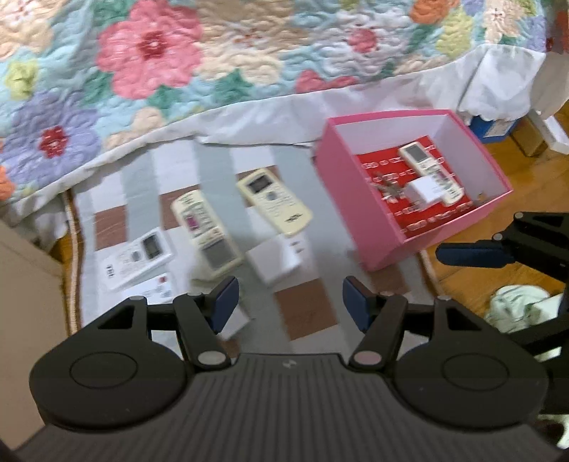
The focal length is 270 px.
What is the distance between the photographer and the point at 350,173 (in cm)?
33.9

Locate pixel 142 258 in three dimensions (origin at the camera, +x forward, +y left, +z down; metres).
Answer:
(0.338, 0.208, 0.056)

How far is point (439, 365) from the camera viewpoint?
0.052 metres

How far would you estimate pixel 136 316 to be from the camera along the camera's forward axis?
77mm

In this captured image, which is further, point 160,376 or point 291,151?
point 291,151

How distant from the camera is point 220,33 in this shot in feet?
0.962

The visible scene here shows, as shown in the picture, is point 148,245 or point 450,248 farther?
point 148,245

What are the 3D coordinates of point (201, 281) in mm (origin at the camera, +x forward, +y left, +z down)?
(346, 118, 84)

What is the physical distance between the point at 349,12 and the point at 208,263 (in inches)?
15.21

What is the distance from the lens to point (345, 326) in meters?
0.331

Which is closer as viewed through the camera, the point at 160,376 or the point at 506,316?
the point at 160,376

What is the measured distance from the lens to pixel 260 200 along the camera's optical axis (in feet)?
1.297

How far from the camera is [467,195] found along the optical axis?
42.0 centimetres

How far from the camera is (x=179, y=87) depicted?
33.3cm

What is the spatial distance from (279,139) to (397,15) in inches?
11.19

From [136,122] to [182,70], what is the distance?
0.334ft

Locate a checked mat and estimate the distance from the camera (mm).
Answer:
[309,313], 336 mm

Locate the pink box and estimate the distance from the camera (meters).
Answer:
[356,199], 0.346 meters

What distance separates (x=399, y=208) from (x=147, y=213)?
40.2 centimetres
